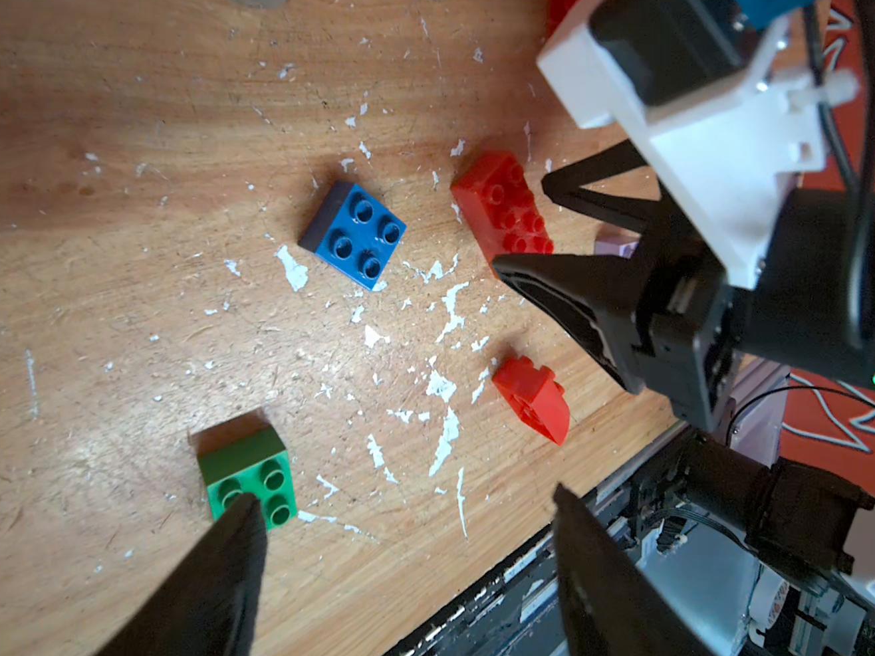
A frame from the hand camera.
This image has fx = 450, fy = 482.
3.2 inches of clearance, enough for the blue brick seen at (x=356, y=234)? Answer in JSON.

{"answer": true}

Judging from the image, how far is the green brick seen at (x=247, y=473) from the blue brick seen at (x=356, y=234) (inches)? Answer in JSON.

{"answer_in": 3.8}

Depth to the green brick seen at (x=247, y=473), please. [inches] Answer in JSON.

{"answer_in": 6.9}

